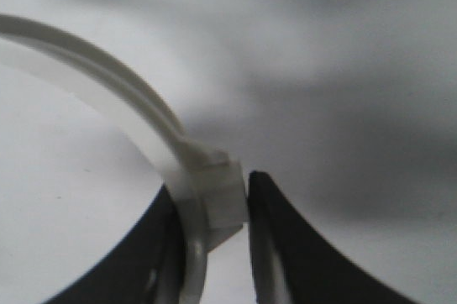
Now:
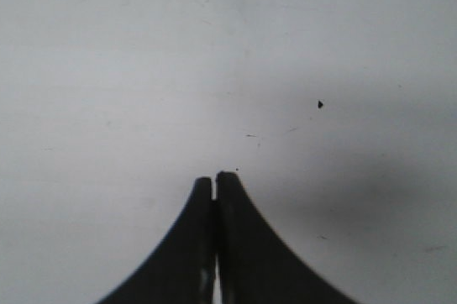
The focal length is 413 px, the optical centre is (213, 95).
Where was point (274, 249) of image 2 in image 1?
on the gripper
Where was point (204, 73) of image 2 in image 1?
out of view
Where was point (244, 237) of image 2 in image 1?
on the gripper
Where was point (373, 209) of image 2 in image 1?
out of view
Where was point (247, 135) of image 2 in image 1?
out of view
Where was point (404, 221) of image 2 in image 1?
out of view
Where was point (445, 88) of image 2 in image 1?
out of view
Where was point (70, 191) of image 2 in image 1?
out of view
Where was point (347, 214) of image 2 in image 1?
out of view
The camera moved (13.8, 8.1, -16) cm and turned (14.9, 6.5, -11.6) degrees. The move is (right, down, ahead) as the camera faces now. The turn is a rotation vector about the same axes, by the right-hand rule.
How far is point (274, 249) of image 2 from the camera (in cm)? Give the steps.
Match in image 1: it moves with the camera, so can't triangulate
Depth ≈ 7.7 cm
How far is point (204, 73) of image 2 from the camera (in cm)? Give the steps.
Match in image 1: out of view, so can't triangulate
Depth ≈ 31.6 cm
